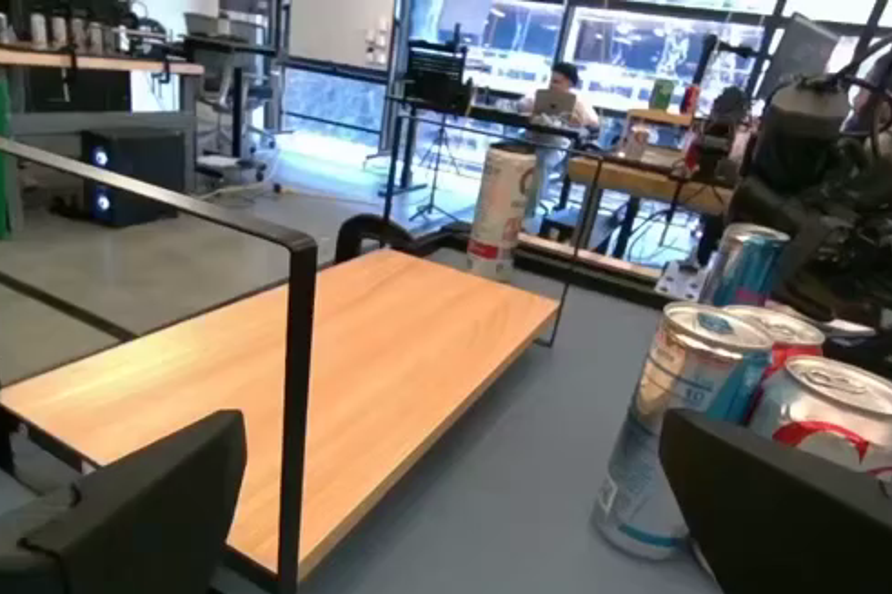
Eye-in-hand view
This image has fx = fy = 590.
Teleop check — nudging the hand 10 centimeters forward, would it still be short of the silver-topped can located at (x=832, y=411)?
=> Yes
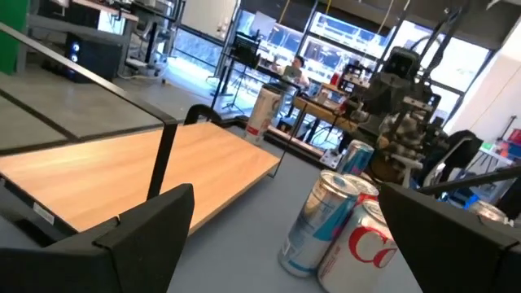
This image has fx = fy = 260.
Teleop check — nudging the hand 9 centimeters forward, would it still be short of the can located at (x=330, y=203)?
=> Yes
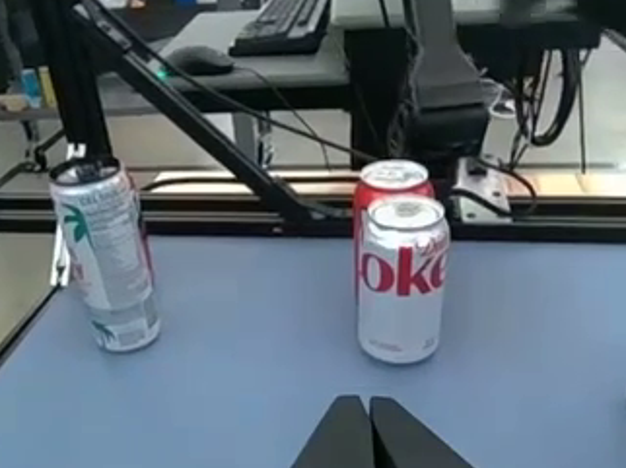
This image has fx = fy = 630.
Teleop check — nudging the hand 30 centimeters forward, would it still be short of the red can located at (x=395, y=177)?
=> Yes
